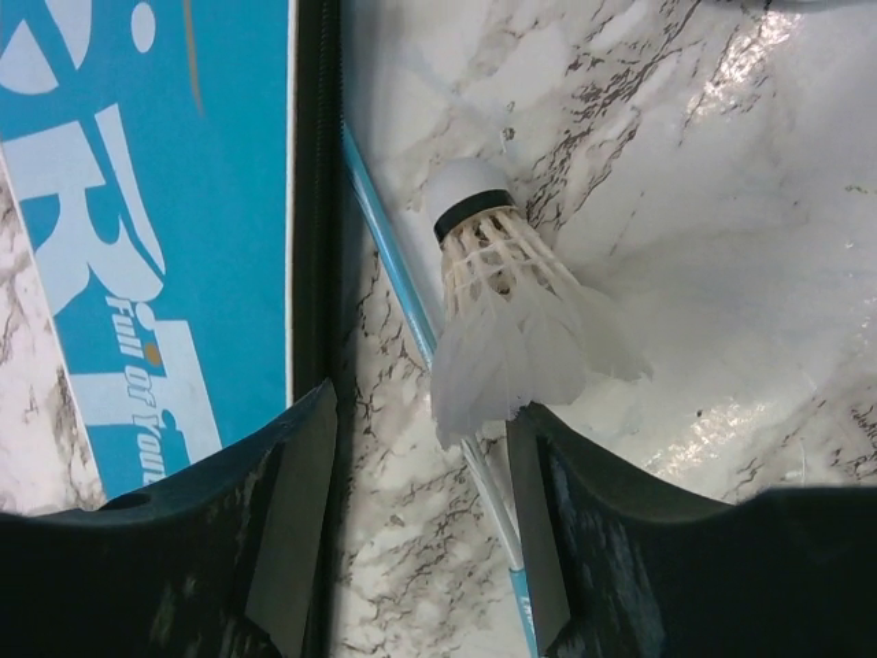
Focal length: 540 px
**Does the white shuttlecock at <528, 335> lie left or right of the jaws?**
It's right for the white shuttlecock at <528, 335>.

